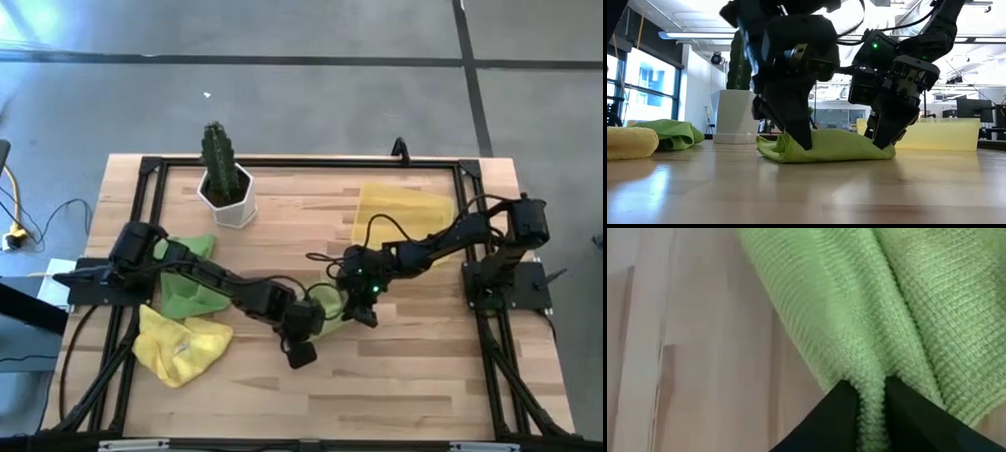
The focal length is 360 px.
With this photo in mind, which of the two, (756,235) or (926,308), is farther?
(756,235)

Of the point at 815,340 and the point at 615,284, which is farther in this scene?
the point at 615,284

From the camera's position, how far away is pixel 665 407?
0.626 feet

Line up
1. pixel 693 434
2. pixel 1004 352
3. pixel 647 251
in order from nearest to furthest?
pixel 1004 352, pixel 693 434, pixel 647 251

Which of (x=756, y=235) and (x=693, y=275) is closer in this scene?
(x=756, y=235)

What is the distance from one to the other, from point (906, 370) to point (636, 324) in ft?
0.58

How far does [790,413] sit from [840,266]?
59 millimetres

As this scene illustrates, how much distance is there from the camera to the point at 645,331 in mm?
215

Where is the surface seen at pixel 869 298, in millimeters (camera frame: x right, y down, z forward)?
(20, -13, 115)

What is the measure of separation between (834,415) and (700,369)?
114mm

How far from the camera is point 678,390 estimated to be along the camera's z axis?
18.7 cm

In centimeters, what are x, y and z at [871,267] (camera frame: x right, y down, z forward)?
(2.2, -2.4, 11.7)

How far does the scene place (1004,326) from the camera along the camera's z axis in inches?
3.79

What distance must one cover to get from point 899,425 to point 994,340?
0.125ft

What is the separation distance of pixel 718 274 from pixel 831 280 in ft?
0.26

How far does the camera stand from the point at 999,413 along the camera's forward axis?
95mm

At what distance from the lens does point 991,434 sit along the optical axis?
9.6 centimetres

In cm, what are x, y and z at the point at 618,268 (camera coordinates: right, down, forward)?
(-12.3, -4.7, 24.9)

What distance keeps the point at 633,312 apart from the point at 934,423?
0.20 m

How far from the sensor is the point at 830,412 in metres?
0.08

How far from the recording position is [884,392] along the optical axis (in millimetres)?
101

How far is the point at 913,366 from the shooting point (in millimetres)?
104

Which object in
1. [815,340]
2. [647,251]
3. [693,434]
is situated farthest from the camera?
[647,251]
